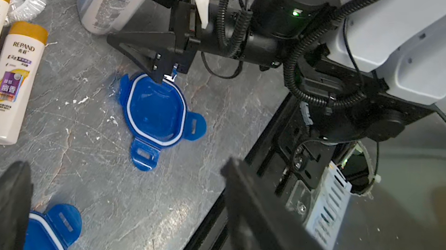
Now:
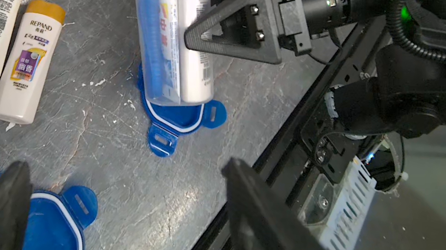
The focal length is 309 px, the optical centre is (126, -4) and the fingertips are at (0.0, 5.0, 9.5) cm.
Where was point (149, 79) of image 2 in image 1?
[131, 94]
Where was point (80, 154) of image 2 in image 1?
[64, 172]
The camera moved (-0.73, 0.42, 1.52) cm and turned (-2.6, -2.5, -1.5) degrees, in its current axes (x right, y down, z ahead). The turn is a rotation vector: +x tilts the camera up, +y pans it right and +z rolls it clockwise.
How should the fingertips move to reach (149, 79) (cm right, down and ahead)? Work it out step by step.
Same point in image 1: (131, 94)
Lens distortion: small
Corrected for the turn = (131, 94) rotated by (2.6, 2.5, 1.5) degrees = (142, 79)
Shift in x = 142 - 149 = -7 px, too small to triangulate
Depth by eye ≈ 29.1 cm
Right of the camera ≈ 2.2 cm
Down from the camera ≈ 7.3 cm
From the fingertips = (right, down, depth) - fingertips = (2.2, 7.3, 29.1) - (0.0, 5.0, 9.5) = (2.2, 2.3, 19.6) cm
Between the fingers? no
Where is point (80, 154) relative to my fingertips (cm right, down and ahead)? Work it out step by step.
Same point in image 1: (64, 172)
Lens distortion: small
Corrected for the turn = (64, 172) rotated by (2.6, 2.5, 1.5) degrees = (75, 151)
Shift in x = 75 - 80 = -5 px, too small to triangulate
Depth by eye ≈ 30.2 cm
Right of the camera ≈ -4.5 cm
Down from the camera ≈ 14.4 cm
From the fingertips = (right, down, depth) - fingertips = (-4.5, 14.4, 30.2) - (0.0, 5.0, 9.5) = (-4.5, 9.4, 20.7) cm
Between the fingers? no
